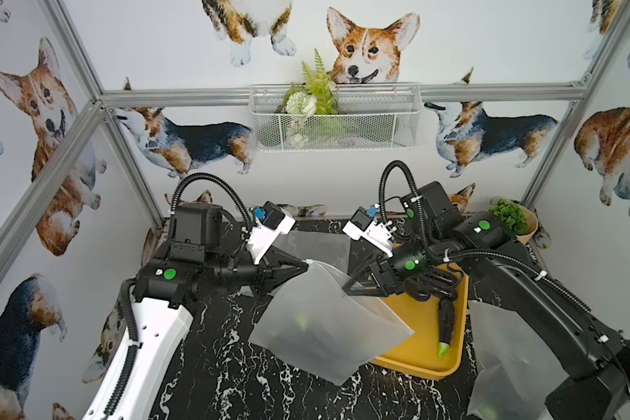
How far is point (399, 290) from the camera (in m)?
0.605
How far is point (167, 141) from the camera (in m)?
1.056
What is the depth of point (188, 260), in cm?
53.9
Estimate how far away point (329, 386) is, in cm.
88.6
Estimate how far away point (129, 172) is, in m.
1.086
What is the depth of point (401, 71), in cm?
93.1
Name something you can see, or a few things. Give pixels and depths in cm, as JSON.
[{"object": "artificial fern and flower", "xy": [316, 95], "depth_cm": 83.3}]
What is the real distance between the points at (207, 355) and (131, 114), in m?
0.647
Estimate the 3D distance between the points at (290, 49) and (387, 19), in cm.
22.5
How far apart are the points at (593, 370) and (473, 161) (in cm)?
81.6
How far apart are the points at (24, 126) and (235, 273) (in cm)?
53.4
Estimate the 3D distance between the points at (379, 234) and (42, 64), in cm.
75.9
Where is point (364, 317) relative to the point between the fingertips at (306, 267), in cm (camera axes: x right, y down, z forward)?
9.9, 8.4, -1.2
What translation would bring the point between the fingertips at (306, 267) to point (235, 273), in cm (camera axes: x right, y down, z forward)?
-10.4, 0.6, -8.6
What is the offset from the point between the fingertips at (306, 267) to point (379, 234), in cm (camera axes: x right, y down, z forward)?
12.1, -5.6, -3.4
